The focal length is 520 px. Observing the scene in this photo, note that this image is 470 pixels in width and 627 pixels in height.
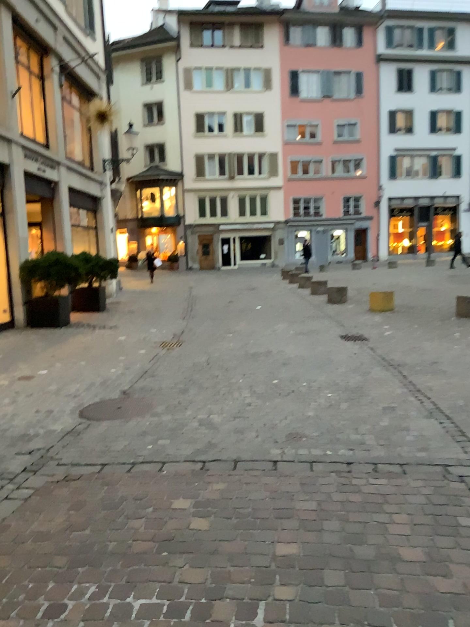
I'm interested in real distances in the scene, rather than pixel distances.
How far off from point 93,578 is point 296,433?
1890 mm

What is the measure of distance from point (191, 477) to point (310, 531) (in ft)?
2.95

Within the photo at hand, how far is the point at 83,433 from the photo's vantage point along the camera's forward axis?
401cm

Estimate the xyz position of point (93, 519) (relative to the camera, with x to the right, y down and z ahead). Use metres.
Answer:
(-0.73, 1.09, 2.67)

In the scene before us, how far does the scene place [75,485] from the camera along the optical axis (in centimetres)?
309

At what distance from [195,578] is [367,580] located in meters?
0.69

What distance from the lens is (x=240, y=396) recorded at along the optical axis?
4754mm

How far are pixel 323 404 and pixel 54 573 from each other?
8.78 feet

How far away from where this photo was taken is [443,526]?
246 cm

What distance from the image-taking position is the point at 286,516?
2.59m

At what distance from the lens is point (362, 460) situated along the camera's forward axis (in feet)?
10.6

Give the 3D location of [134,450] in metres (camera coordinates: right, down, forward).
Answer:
(-0.69, 1.00, 3.59)

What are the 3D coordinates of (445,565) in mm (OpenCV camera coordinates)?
(884, 1082, 2168)

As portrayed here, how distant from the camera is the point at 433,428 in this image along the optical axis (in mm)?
3770

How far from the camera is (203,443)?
12.0ft

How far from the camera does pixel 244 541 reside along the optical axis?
2.38 meters
